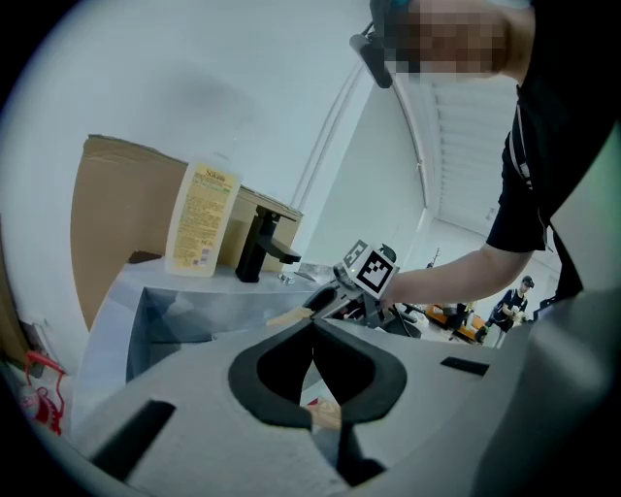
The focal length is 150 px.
[request] the depth at the point at (408, 307)? Give it in metres. Digits only.
[reply] 1.19
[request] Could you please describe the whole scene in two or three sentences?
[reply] A person in a dark short-sleeved top leans in from the right, reaching towards a grey work surface with a device carrying black-and-white square markers. A bottle, a black stand-like object and some brown cardboard are by a pale wall, and black gripper jaws fill the foreground. Another person in dark clothing can be seen in the background on the right.
[request] Give me the depth of the white-and-yellow soap bottle @ (201, 218). Give it in metres. Digits only.
[reply] 0.21
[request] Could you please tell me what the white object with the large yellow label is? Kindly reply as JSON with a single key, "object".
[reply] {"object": "bottle"}
[request] Compare the point at (322, 164) with the point at (389, 235): which one is closer to the camera?
[reply] point at (322, 164)
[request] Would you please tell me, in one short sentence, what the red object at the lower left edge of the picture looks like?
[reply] It is a red object with a frame-like or handle-like upper part, though I can't tell exactly what it is.
